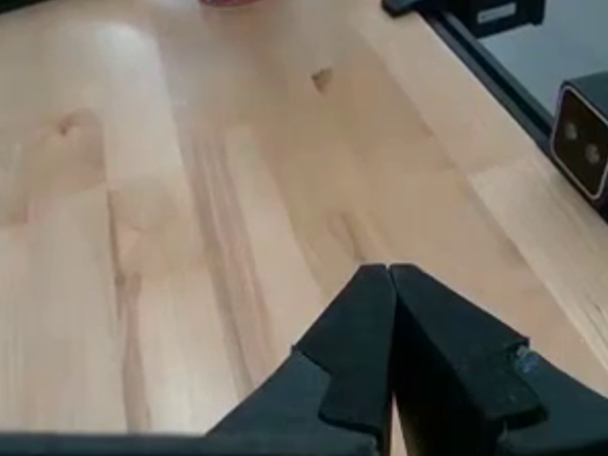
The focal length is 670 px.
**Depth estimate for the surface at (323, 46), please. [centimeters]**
46.4

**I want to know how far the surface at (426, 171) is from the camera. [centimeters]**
35.5

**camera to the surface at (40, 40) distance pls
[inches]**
21.8

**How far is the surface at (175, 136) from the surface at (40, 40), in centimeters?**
21.6

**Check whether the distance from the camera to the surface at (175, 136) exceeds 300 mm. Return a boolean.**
true

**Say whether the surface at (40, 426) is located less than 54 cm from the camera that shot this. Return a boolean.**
true

